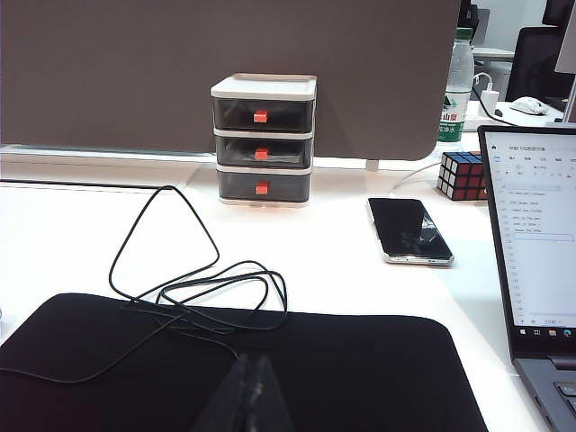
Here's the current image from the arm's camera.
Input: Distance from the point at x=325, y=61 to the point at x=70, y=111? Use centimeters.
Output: 45 centimetres
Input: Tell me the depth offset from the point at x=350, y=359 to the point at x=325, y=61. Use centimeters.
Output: 33 centimetres
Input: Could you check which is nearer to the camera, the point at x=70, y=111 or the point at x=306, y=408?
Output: The point at x=306, y=408
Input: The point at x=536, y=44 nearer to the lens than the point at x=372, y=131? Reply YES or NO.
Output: NO
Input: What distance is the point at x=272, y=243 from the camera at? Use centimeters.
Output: 49 centimetres
